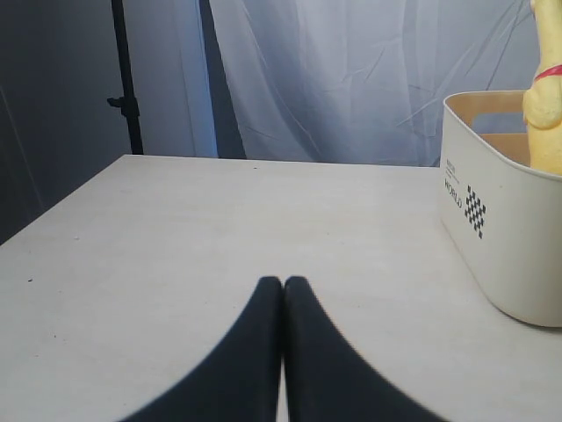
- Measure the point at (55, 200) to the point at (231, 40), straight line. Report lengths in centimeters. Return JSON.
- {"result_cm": 84.7}
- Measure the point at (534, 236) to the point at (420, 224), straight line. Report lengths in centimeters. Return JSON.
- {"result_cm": 18.1}
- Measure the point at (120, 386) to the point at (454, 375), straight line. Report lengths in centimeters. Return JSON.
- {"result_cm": 25.7}
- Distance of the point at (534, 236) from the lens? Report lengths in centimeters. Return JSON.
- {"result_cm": 34.6}
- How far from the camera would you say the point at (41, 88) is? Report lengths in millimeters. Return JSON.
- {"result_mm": 1176}
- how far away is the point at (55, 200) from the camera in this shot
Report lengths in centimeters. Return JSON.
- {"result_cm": 137.4}
